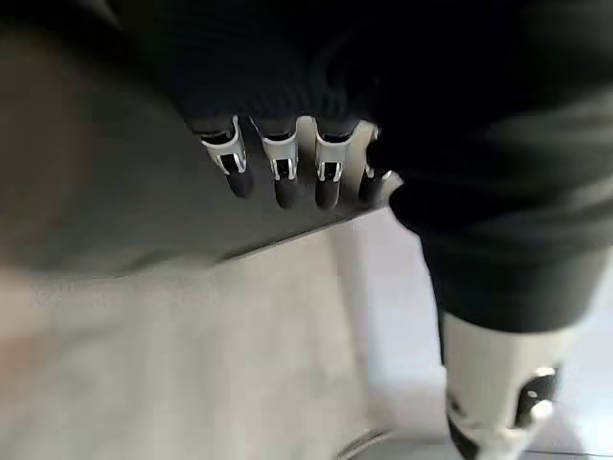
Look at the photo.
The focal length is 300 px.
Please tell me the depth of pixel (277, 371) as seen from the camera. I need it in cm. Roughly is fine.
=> ~88 cm
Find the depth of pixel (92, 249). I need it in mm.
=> ~202 mm
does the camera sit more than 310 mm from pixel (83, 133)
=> No
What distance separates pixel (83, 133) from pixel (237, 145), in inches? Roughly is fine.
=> ~3 in
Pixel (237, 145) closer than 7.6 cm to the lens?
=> No
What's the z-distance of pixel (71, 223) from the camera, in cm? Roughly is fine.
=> ~18 cm
